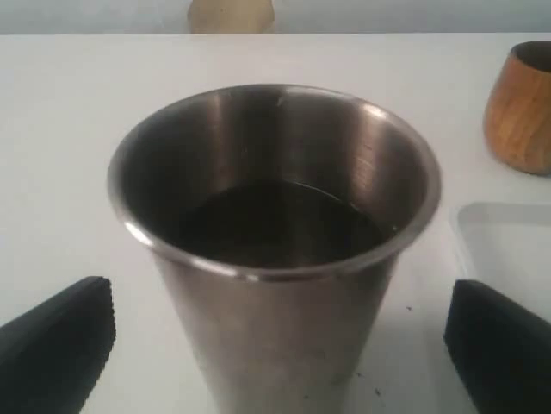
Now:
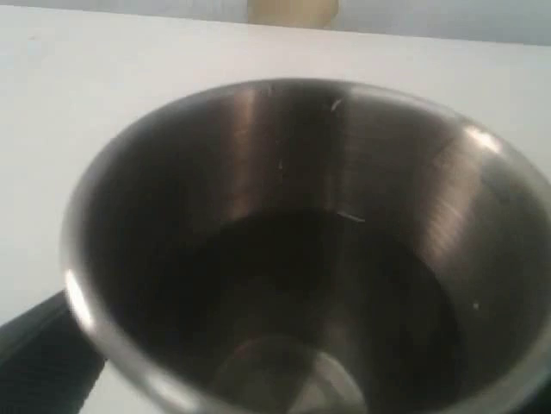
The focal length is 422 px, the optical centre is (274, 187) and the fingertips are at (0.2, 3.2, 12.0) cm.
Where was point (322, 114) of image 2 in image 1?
[272, 109]
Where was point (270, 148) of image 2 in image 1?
[237, 139]
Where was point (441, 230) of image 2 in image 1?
[362, 180]
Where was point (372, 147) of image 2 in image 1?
[309, 131]
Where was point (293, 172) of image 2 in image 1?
[255, 153]
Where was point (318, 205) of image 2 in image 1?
[276, 177]
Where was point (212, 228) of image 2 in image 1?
[202, 198]
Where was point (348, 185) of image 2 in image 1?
[295, 159]
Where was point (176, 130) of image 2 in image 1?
[169, 128]
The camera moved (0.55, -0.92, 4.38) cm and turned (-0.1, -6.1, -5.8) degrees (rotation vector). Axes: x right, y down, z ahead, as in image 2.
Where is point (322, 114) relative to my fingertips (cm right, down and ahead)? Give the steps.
In image 1: (272, 109)
Lens distortion: small
Corrected for the turn = (272, 109) rotated by (0.1, 6.1, 5.8) degrees = (325, 110)
Parallax in y = 110 - 114 = -4 px, too small to triangulate
Depth by eye ≈ 11.3 cm
Right of the camera = (x - centre x) · depth / focal length = (322 - 274) · 11.3 / 422 = 1.3 cm
Down from the camera = (y - centre y) · depth / focal length = (114 - 187) · 11.3 / 422 = -2.0 cm
Offset = (right, down, depth) - fingertips = (1.3, -2.0, 11.3) - (0.2, 3.2, 12.0) = (1.1, -5.2, -0.7) cm
Is that point where the fingertips would close? no
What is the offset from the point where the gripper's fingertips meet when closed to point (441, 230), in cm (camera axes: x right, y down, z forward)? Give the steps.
In image 1: (362, 180)
Lens distortion: small
Corrected for the turn = (362, 180) rotated by (0.1, 6.1, 5.8) degrees = (410, 191)
Parallax in y = 191 - 230 = -39 px
Pixels from centre = 191 - 187 = 4 px
Depth = (focal length · move down - pixels from centre · move ahead) / parallax = (422 · (-0.92) - 4 · 4.38) / (-39) = (-388.24 - 17.52) / (-39) = -405.76 / (-39) = 10.4 cm
Right of the camera = (x - centre x) · depth / focal length = (441 - 274) · 10.4 / 422 = 4.1 cm
Down from the camera = (y - centre y) · depth / focal length = (230 - 187) · 10.4 / 422 = 1.1 cm
Offset = (right, down, depth) - fingertips = (4.1, 1.1, 10.4) - (0.2, 3.2, 12.0) = (3.9, -2.1, -1.6) cm
Is that point where the fingertips would close? no
